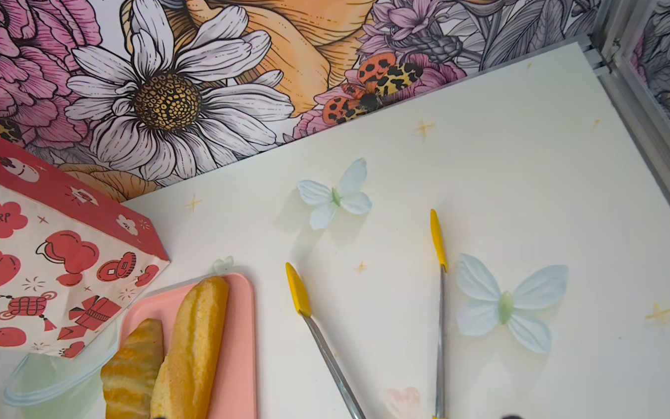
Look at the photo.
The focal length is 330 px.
From where this photo was taken, how far away is the spot at pixel (x=177, y=304) in mm?
Answer: 480
Looking at this photo, what's the depth of the spot at pixel (x=211, y=293) in mm?
Answer: 420
What's the distance between the spot at pixel (x=507, y=161) and the spot at pixel (x=185, y=350) in mm?
Answer: 436
Which is closer to where the photo was taken from, the spot at pixel (x=185, y=350) or the spot at pixel (x=110, y=131)?
Answer: spot at pixel (x=185, y=350)
